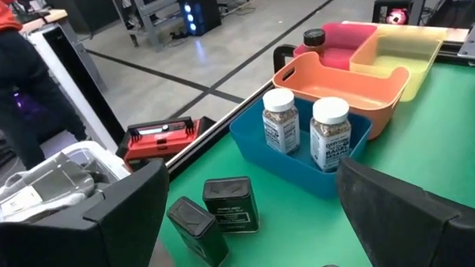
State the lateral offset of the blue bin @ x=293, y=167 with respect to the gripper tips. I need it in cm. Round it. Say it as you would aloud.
Right by eight centimetres
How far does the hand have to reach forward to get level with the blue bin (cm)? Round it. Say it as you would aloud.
Twenty-two centimetres
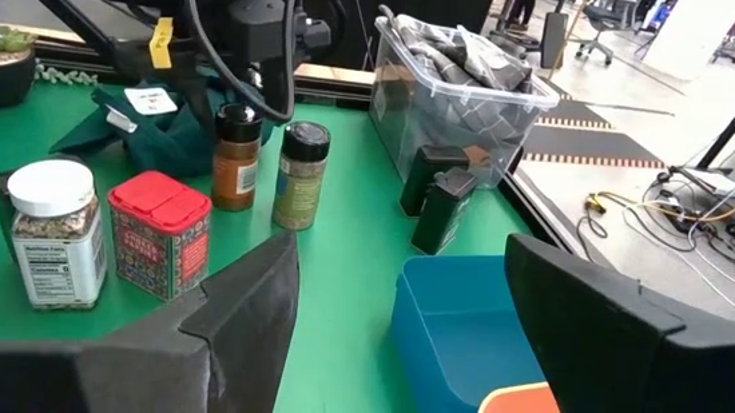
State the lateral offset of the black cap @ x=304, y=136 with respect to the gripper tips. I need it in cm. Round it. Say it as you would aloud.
Left by seven centimetres
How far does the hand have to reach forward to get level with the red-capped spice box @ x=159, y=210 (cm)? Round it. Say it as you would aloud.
Nineteen centimetres
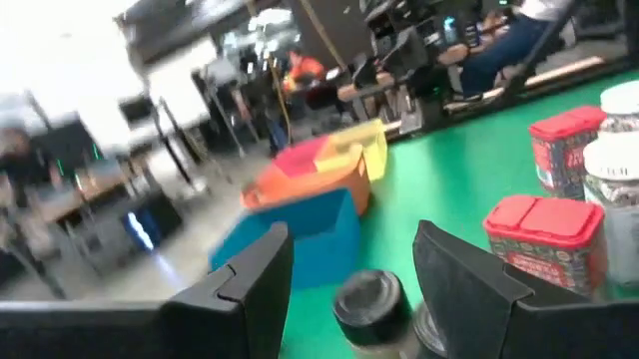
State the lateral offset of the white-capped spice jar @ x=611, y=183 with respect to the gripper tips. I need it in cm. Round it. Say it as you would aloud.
Right by twenty centimetres
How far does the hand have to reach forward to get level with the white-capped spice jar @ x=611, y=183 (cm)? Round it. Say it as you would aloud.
Twelve centimetres
